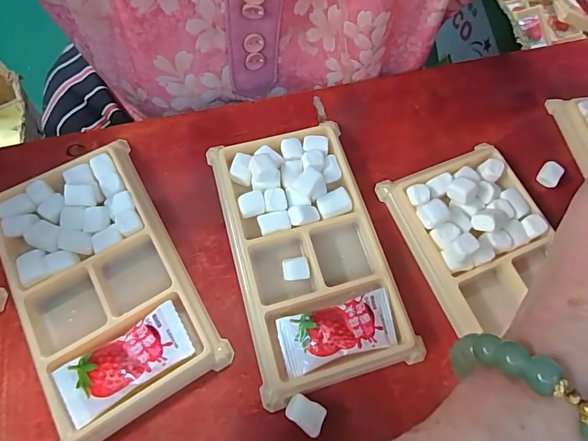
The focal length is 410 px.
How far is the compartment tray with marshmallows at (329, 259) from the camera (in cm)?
21.1
